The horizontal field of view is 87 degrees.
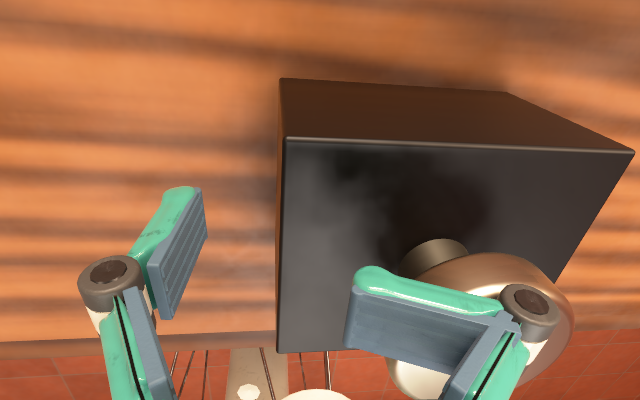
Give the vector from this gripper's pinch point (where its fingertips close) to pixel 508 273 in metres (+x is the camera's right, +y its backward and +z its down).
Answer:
(0.067, 0.030, 0.013)

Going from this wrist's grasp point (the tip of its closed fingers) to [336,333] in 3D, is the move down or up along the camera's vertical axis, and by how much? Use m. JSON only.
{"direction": "down", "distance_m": 0.058}

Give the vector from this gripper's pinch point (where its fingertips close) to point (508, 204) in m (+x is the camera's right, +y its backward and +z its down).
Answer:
(0.086, -0.004, -0.008)

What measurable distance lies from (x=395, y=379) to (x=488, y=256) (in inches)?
2.11

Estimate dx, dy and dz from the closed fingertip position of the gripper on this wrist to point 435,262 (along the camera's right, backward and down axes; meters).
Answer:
(0.055, -0.002, 0.015)

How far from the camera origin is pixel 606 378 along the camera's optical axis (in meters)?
2.26

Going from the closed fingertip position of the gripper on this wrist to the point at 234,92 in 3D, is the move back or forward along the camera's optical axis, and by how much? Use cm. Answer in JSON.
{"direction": "forward", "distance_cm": 5.5}

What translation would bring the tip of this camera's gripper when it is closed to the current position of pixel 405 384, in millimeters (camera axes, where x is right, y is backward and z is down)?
(38, 16, 55)

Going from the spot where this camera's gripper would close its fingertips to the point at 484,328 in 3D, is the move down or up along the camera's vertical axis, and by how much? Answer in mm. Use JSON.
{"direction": "down", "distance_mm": 23}

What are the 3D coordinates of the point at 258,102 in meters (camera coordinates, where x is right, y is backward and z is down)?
(-0.035, -0.195, -0.056)

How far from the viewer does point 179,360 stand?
1644 millimetres

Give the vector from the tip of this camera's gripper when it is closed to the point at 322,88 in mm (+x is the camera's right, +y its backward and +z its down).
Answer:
(9, -38, -67)

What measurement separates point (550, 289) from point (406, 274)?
0.05 meters

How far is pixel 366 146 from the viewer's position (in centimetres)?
11.9

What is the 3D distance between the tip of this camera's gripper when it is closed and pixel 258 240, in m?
0.12

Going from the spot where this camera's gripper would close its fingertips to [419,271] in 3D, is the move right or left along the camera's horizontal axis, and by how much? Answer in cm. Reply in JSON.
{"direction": "right", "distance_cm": 4.9}

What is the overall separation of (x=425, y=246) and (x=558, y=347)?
0.06m

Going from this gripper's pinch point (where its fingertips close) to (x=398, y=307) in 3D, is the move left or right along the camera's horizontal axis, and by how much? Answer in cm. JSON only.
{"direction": "right", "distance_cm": 2.9}

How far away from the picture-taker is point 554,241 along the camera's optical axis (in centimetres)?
15.5

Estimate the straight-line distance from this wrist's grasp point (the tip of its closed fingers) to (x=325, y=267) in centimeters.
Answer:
2.4
